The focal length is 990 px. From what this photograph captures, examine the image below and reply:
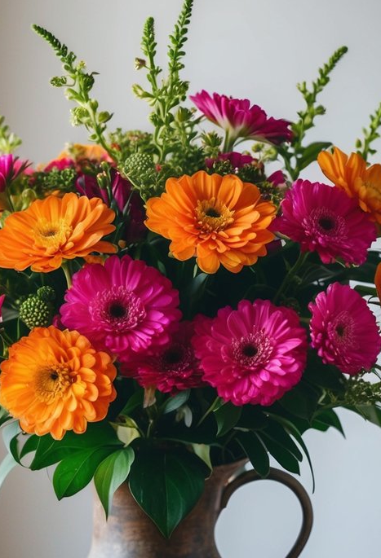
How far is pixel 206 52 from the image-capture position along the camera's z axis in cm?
184

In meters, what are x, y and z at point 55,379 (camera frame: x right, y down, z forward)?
(-0.11, 0.08, 0.79)

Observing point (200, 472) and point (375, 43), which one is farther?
point (375, 43)

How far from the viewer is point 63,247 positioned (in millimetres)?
790

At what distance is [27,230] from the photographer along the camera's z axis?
0.81 metres

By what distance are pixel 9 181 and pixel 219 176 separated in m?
0.20

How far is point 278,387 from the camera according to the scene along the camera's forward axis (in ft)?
2.50

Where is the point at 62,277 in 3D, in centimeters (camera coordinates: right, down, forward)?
(-12, 0, 89)

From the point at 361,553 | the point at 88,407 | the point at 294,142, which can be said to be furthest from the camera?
the point at 361,553

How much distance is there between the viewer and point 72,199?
0.81 m

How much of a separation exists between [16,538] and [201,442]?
1175 millimetres

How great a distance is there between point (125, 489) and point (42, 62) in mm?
1185

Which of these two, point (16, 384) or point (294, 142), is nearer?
point (16, 384)

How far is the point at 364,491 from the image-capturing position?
1759 millimetres

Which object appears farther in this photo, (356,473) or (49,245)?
(356,473)

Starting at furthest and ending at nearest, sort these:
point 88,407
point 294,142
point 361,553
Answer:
1. point 361,553
2. point 294,142
3. point 88,407

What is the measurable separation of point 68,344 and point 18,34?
49.6 inches

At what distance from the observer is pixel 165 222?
79cm

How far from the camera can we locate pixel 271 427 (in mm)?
863

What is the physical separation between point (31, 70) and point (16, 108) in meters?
0.08

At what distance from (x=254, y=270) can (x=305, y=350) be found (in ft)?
0.37

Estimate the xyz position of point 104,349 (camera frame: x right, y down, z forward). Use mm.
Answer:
(-71, 57, 801)

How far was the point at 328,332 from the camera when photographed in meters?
0.79
